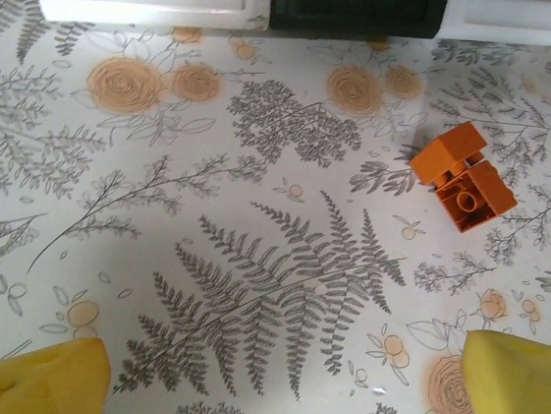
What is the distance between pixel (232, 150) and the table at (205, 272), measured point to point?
73 millimeters.

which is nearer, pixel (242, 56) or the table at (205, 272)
The table at (205, 272).

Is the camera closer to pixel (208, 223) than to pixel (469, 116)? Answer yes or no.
Yes.

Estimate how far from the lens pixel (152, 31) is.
242 millimeters.

